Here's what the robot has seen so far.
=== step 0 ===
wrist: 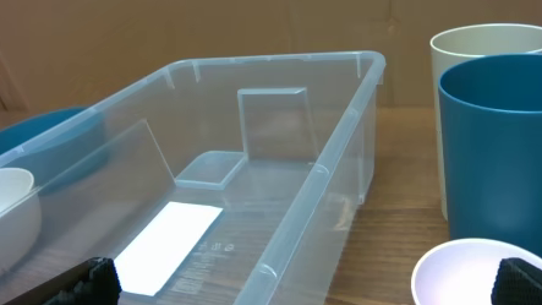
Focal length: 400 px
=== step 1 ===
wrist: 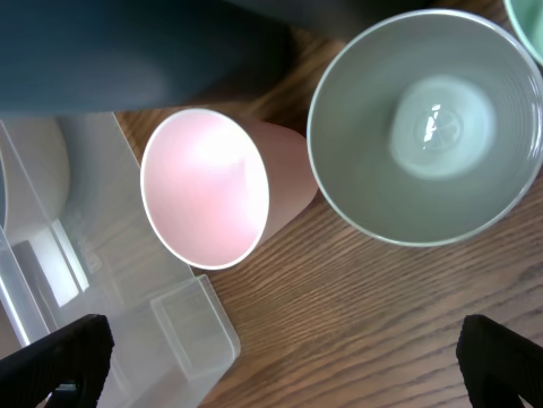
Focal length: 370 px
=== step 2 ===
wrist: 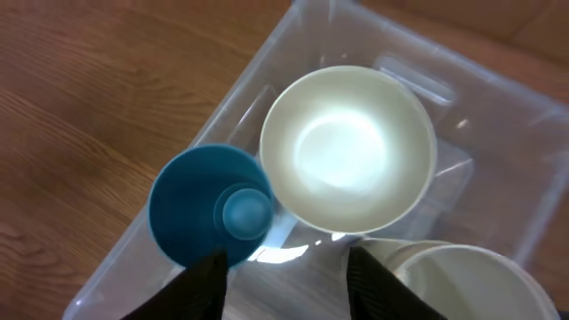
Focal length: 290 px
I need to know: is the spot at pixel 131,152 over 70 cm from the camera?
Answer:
No
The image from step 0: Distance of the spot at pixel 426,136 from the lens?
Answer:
50.7 cm
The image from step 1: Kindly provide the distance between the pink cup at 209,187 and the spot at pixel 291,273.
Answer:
8.6 cm
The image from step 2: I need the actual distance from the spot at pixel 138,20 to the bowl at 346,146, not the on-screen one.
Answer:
38.7 cm
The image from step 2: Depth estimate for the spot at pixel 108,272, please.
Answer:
37.3 cm
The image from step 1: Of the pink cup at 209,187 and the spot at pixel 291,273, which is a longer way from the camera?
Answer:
The spot at pixel 291,273
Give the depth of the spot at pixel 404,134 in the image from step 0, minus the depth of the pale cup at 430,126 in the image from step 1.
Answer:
33.2 cm
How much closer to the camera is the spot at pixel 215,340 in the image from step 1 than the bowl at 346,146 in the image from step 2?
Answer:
4.6 cm
